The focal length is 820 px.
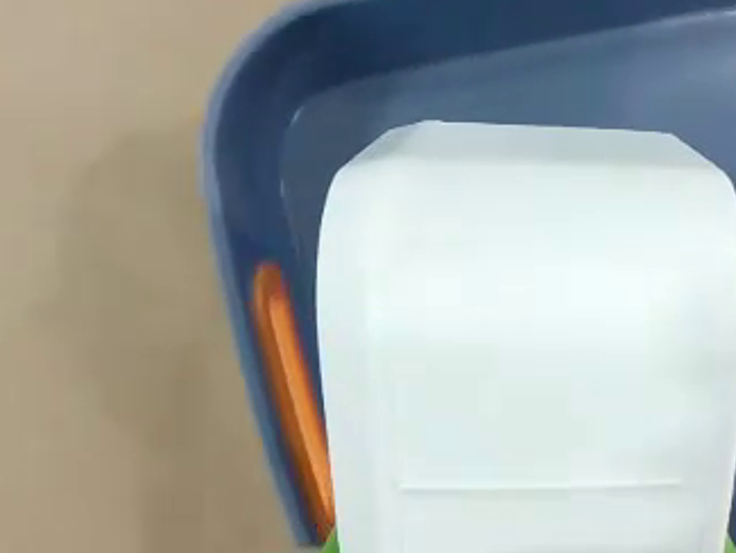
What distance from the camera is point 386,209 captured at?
85 millimetres

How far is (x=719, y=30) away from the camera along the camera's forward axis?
0.907ft

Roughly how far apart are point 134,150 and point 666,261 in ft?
0.783

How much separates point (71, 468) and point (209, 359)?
7.1 cm

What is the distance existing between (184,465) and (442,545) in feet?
0.731

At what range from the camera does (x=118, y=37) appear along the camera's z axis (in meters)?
0.281

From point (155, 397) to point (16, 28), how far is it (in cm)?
14.6

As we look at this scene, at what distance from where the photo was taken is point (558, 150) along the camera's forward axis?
93mm

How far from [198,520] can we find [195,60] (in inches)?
6.58

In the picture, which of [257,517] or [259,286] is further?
[257,517]

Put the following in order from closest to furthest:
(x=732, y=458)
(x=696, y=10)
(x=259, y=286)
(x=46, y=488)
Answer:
(x=732, y=458) → (x=259, y=286) → (x=696, y=10) → (x=46, y=488)

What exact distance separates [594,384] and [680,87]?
23.0 centimetres

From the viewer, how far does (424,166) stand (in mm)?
89

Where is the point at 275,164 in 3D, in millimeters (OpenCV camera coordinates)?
(-31, -37, 270)

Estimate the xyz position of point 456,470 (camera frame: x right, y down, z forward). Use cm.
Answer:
(0.9, 2.1, 8.7)

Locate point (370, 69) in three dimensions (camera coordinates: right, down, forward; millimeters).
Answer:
(0, -68, 266)

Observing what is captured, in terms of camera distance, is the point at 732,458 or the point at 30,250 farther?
the point at 30,250

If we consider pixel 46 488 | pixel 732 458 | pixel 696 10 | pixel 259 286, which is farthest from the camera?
pixel 46 488

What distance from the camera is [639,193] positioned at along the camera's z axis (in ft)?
0.276

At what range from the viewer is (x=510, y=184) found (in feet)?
0.283

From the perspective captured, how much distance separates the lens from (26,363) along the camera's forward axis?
11.44 inches

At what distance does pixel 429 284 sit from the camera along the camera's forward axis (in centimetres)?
8.3

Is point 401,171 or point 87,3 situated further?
point 87,3
